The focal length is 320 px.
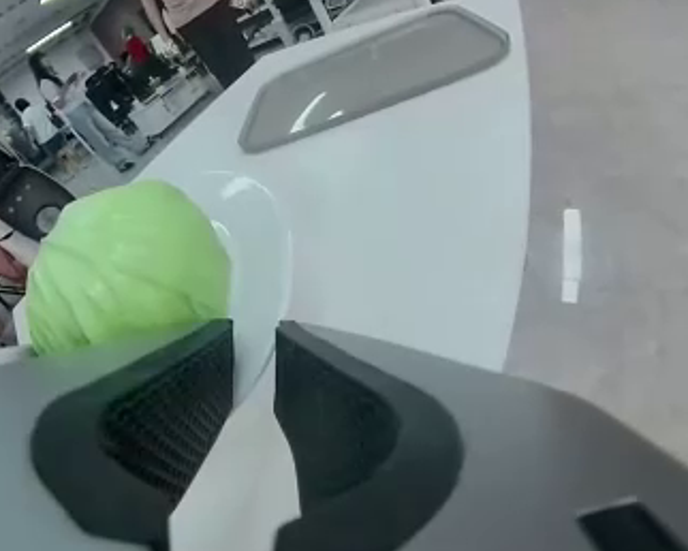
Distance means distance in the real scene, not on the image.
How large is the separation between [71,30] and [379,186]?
19.649 feet

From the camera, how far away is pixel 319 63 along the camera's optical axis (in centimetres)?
46.7

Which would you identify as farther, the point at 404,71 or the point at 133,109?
the point at 133,109

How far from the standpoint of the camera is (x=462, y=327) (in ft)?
0.605

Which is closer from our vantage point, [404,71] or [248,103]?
[404,71]

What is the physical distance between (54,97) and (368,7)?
3215mm

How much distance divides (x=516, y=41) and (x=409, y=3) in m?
1.150

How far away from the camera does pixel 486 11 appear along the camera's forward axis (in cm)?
36.6

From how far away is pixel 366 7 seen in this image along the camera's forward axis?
1214mm

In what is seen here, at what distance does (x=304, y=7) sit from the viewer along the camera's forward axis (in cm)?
269.6

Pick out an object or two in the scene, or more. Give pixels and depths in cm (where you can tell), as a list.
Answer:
- small clear plate (266, 231)
- grey rectangular dish (368, 80): 36.3 cm
- green cabbage (127, 265)

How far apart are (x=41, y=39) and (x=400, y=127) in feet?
20.427

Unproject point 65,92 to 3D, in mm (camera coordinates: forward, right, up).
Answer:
(2096, -2789, 1671)

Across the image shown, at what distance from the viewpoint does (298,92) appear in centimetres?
42.4

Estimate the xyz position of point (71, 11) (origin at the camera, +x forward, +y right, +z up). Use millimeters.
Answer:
(2703, -4208, 3904)

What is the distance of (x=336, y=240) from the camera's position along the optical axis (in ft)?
0.829

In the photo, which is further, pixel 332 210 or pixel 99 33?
pixel 99 33

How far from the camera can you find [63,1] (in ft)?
8.280
